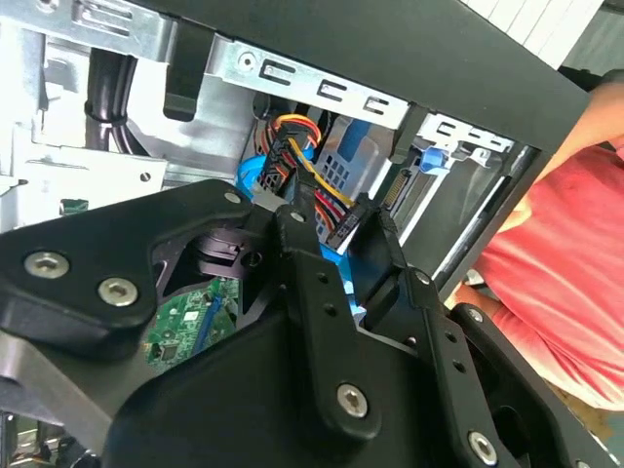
The distance from the spot at pixel [78, 155] to the black power plug seen at [340, 227] is 9.0 centimeters.
From the lens, the black power plug seen at [340, 227] is about 15.0 centimeters away.
Of the spot at pixel [78, 155] and the spot at pixel [522, 431], the one sitting further away is the spot at pixel [78, 155].
The spot at pixel [560, 214] lies at roughly 69.0 centimeters from the camera.
